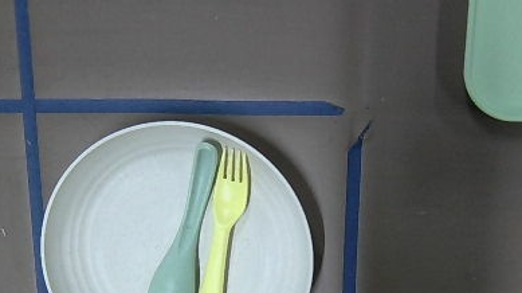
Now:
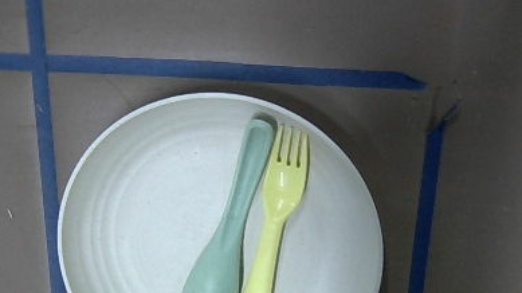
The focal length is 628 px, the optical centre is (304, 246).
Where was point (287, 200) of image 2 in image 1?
[233, 211]
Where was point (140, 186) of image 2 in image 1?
[111, 203]
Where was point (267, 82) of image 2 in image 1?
[213, 113]
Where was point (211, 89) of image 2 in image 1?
[166, 119]
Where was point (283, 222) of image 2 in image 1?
[231, 229]
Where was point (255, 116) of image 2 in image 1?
[203, 140]
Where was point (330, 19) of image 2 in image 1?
[261, 61]
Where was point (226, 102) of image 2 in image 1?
[178, 129]
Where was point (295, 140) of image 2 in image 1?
[237, 159]
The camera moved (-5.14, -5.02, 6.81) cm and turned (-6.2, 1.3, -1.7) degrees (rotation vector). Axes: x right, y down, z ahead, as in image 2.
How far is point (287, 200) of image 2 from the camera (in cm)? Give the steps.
Same point in image 1: (233, 211)
Lens distortion: small
Without the rotation = (233, 211) rotated by (6.2, -1.3, 1.7) degrees = (220, 140)
Disparity in x = 220 - 287 = -67 px
Pixels from centre = 220 - 304 = -84 px
Depth = (focal length · move right - pixels from centre · move ahead) / disparity = (628 · (-5.14) - (-84) · 6.81) / (-67) = (-3227.92 - (-572.04)) / (-67) = -2655.88 / (-67) = 39.6 cm
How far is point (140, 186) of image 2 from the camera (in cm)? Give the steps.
Same point in image 1: (111, 203)
Lens distortion: small
Without the rotation = (111, 203) rotated by (6.2, -1.3, 1.7) degrees = (95, 127)
Disparity in y = 127 - 186 = -59 px
Pixels from centre = 127 - 246 = -119 px
Depth = (focal length · move down - pixels from centre · move ahead) / disparity = (628 · (-5.02) - (-119) · 6.81) / (-59) = (-3152.56 - (-810.39)) / (-59) = -2342.17 / (-59) = 39.7 cm
